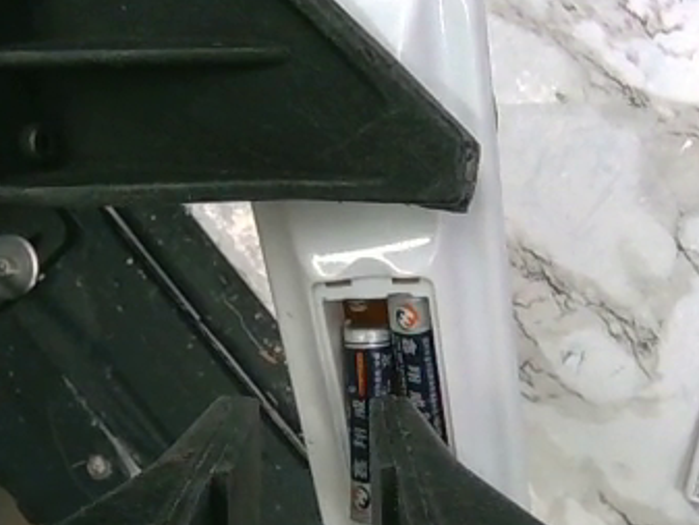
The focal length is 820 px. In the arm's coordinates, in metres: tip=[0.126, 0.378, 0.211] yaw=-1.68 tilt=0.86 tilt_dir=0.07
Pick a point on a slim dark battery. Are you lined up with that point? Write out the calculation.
Slim dark battery: at (368, 345)
Going straight down, the gripper lands at: (340, 397)
Gap right in the picture ≈ 0.007 m
Gap up in the picture ≈ 0.012 m
Picture right, in the arm's axes = (cos(yaw), sin(yaw)) = (cos(-1.68), sin(-1.68)) = (-0.109, -0.994)
Picture up, in the arm's axes = (-sin(yaw), cos(yaw)) = (0.994, -0.109)
Move = gap right × picture right + gap up × picture up = 0.007 × (-0.109, -0.994) + 0.012 × (0.994, -0.109) = (0.011, -0.008) m
Goal = tip + move = (0.126, 0.378) + (0.011, -0.008) = (0.137, 0.370) m
Distance to move = √(0.011² + (-0.008)²) = 0.014 m
Lined up (within 0.02 m)? 0.014 < 0.02, so yes
